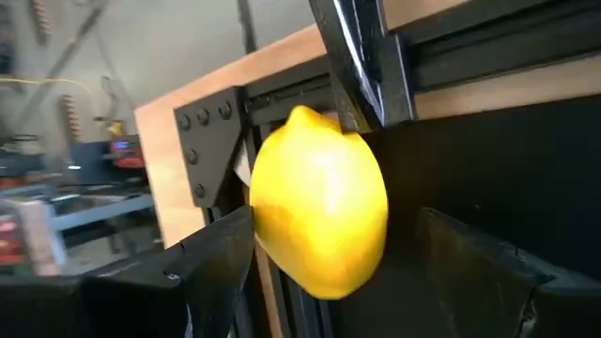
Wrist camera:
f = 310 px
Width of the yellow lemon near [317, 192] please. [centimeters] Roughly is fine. 6
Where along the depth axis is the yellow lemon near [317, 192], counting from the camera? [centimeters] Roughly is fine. 10
